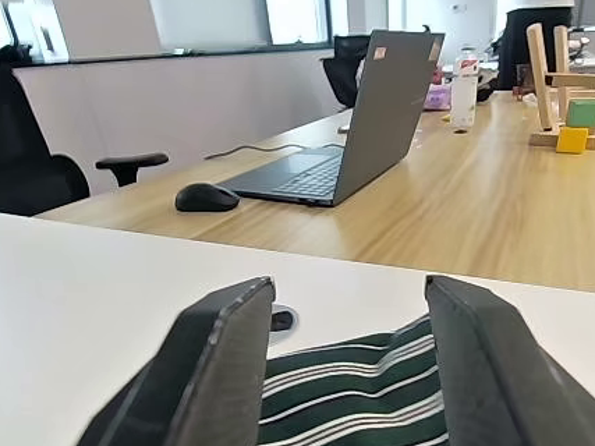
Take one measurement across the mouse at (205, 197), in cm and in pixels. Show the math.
Real size ≈ 9.0 cm
Edge pixels: (176, 197), (238, 197)
Size in the image = 238 - 176 = 62 px
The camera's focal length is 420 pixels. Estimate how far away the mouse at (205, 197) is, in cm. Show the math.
Distance from the camera = focal length × real size / size in the image = 420 × 9.0 / 62 = 61.0 cm
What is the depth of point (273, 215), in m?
0.60
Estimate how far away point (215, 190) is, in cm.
63.5
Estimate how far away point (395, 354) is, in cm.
23.1
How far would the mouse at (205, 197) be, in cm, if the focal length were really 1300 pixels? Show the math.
Distance from the camera = focal length × real size / size in the image = 1300 × 9.0 / 62 = 188.7 cm
